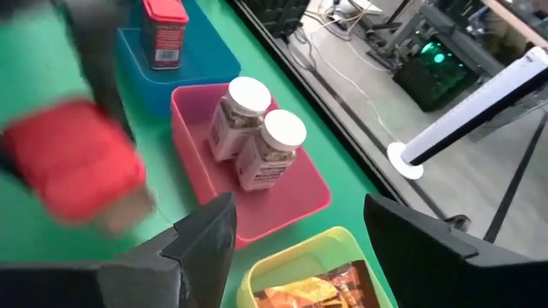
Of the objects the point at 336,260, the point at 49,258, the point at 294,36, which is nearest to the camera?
the point at 49,258

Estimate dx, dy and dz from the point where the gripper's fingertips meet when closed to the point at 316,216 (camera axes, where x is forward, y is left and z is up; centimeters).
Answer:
(27.1, -4.4, -6.5)

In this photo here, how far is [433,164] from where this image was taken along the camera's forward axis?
2264 millimetres

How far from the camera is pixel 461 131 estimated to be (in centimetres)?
173.1

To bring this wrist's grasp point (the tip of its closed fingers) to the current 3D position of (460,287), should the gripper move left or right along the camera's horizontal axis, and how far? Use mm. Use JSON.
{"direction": "right", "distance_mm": 29}

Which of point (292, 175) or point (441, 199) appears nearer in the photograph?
point (292, 175)

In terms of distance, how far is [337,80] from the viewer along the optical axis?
239.2 cm

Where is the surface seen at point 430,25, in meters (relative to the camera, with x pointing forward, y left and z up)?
(2.715, -1.508, 1.282)

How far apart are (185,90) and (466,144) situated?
10.149 ft

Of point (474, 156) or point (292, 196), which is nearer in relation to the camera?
point (292, 196)

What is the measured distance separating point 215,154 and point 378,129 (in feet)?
6.966

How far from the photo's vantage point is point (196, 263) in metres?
0.067

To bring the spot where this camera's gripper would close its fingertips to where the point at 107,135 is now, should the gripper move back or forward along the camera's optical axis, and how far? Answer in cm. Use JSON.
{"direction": "forward", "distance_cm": 4.5}

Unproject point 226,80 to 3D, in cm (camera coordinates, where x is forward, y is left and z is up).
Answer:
(35.9, 6.5, 9.6)

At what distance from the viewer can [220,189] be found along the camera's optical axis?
0.340m

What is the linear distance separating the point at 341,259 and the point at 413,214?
24.2 cm

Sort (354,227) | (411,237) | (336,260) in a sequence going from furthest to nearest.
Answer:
(354,227) → (336,260) → (411,237)

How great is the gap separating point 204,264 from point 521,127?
4830mm

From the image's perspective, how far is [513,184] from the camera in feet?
8.797

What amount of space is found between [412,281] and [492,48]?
3302 mm

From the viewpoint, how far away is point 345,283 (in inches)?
11.07

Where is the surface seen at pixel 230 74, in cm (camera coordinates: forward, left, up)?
(40.0, 6.6, 11.7)

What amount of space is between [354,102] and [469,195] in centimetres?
120.9

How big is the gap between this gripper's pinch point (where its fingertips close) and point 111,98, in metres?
0.123

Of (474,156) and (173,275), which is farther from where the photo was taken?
(474,156)

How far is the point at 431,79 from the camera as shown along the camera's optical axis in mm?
2657

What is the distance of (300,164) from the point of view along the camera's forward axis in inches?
13.55
